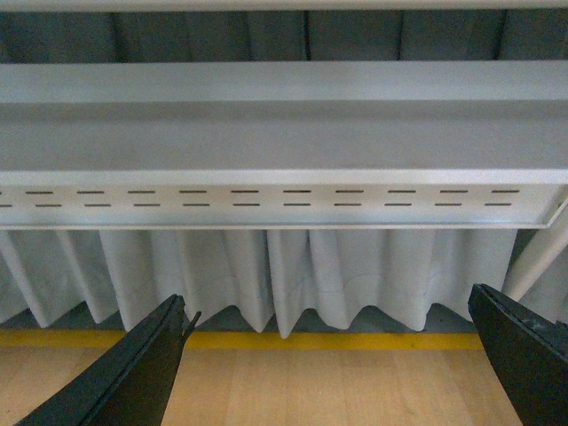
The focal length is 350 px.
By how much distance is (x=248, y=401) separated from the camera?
71.7cm

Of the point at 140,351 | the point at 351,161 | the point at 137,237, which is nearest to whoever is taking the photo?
the point at 140,351

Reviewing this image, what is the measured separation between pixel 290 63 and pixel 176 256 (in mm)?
453

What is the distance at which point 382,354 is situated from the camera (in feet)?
2.577

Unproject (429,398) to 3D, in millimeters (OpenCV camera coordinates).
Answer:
(292, 366, 705)

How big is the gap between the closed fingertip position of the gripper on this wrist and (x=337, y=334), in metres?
0.781

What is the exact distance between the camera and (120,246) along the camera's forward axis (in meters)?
0.713

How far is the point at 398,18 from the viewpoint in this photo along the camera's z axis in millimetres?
549

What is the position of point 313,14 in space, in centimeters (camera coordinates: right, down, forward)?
(4.5, -31.3, 54.2)

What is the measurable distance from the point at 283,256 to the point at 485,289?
562mm

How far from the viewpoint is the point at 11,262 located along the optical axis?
72.5 cm

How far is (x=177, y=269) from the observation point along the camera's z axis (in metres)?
0.773

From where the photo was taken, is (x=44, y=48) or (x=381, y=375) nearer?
(x=44, y=48)

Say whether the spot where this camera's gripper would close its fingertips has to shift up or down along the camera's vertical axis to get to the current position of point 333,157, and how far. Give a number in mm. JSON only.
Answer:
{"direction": "up", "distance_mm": 102}

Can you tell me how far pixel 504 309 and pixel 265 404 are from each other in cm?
71.9

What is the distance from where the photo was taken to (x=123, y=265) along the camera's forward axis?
2.345ft

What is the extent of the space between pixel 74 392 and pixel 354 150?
0.456 meters

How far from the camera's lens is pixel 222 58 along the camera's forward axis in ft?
1.872

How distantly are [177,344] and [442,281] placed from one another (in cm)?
76.9

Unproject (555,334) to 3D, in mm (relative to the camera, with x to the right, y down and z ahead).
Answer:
(58, 25, 75)

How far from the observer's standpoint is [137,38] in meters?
0.565

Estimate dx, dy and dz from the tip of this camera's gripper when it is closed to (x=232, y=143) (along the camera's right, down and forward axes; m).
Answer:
(-0.083, -0.127, 0.402)

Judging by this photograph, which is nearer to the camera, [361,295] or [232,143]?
[232,143]

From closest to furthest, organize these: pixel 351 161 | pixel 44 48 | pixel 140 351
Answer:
pixel 140 351 → pixel 351 161 → pixel 44 48

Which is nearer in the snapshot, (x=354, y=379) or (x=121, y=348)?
(x=121, y=348)

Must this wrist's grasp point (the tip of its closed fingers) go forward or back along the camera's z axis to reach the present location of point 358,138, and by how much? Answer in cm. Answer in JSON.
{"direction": "forward", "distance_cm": 40.1}

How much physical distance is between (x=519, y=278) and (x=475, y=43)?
17.86 inches
